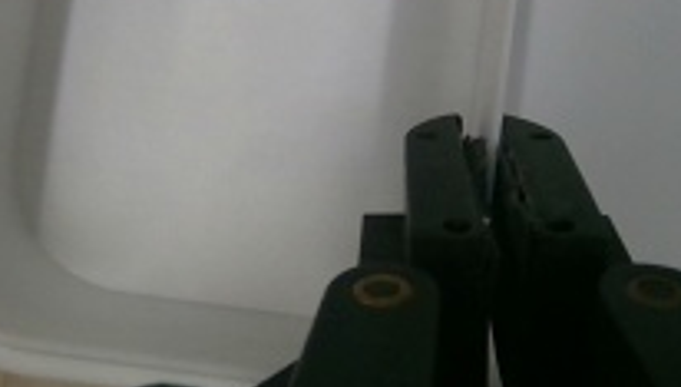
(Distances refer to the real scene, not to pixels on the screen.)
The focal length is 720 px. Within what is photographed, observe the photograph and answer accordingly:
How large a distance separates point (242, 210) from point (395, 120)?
40 millimetres

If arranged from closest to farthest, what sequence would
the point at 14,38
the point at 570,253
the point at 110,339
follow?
the point at 570,253, the point at 110,339, the point at 14,38

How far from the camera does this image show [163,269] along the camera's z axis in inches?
6.53

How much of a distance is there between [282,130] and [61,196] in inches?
2.01

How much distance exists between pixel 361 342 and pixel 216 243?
0.103 meters

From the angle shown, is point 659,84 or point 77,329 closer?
point 77,329

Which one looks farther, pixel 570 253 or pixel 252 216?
pixel 252 216

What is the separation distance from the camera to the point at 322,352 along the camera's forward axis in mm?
66

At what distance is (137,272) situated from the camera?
0.544 feet

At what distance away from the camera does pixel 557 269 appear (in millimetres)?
78

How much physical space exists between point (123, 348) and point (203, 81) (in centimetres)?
6.8

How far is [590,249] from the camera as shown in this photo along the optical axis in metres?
0.077

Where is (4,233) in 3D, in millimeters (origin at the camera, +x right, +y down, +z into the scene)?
(-68, 8, 154)

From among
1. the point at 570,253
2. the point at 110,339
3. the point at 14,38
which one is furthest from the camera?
the point at 14,38

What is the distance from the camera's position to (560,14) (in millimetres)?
159

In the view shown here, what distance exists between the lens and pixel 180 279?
166 millimetres

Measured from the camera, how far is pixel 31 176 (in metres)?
0.165

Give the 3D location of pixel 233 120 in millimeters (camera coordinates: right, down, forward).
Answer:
(-24, -17, 164)

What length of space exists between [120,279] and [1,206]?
0.029 m

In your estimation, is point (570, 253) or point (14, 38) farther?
point (14, 38)

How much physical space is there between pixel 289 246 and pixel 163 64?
5.0 centimetres

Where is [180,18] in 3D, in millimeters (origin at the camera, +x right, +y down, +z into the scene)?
(-36, -40, 163)

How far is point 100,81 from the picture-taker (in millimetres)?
165
